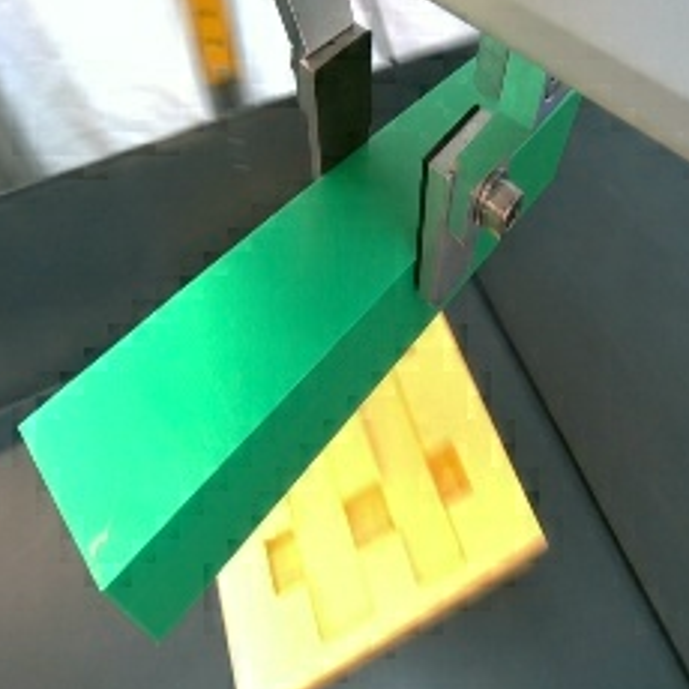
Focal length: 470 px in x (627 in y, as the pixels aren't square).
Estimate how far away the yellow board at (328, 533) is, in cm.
33.4
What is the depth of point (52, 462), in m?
0.10
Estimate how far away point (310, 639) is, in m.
0.32
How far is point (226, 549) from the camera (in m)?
0.12
